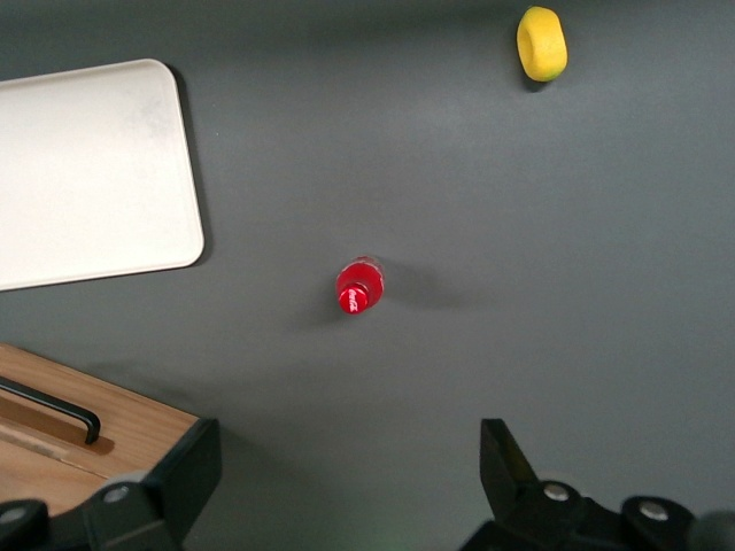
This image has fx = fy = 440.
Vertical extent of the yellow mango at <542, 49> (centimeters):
3.9
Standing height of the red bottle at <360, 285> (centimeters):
19.1
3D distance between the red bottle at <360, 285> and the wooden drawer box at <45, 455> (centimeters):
39.0
